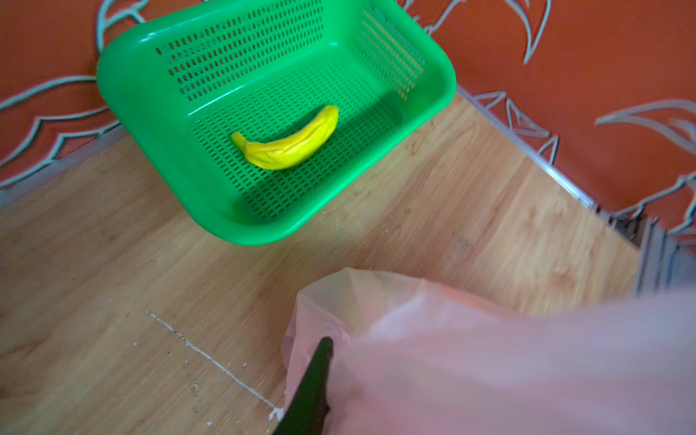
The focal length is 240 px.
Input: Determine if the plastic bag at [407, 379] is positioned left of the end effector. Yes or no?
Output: No
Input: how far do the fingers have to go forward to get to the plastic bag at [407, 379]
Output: Approx. 0.010 meters
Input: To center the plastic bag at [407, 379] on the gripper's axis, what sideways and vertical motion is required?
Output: 0.028 meters right, 0.037 meters down
